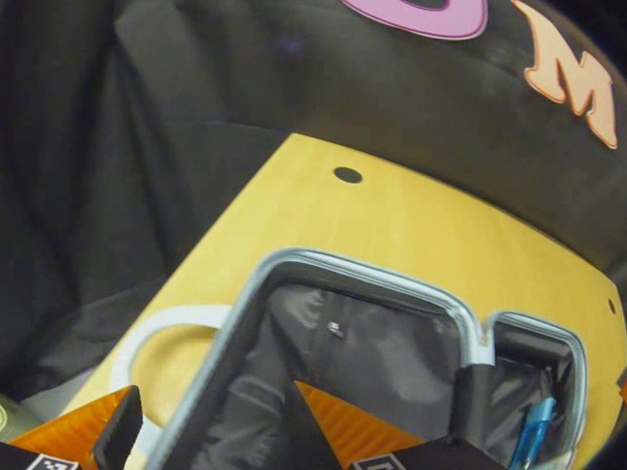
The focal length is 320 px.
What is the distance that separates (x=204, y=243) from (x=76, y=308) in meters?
0.581

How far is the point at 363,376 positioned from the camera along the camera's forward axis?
0.771ft

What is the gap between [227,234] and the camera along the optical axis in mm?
368

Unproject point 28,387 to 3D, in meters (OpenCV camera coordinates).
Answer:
(-0.773, 0.497, 0.491)

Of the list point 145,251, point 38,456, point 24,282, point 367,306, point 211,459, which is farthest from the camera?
point 145,251

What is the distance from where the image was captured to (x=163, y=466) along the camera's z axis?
11.4 centimetres

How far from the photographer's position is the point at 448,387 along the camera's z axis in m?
0.227

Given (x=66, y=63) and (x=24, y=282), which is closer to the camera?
(x=66, y=63)

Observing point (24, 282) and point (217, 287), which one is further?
point (24, 282)

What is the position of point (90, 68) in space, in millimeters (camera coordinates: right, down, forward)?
(-379, -388, 397)

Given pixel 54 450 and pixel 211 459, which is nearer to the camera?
pixel 54 450

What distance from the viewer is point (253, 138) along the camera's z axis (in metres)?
0.650

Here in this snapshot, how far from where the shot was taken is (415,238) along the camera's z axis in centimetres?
46.0

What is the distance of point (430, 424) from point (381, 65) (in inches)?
23.30

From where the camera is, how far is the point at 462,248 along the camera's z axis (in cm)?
47.9

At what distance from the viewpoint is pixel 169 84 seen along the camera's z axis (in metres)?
0.538

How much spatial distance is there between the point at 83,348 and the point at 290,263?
2.637 feet

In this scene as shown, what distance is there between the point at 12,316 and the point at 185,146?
2.008ft

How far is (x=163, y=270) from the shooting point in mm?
817

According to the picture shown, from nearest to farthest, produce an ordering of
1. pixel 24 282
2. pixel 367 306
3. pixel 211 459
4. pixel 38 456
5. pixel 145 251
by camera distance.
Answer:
pixel 38 456
pixel 211 459
pixel 367 306
pixel 24 282
pixel 145 251

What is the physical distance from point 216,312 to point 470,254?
1.381 feet

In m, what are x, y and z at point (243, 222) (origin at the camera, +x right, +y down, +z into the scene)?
(-0.090, -0.018, 0.393)
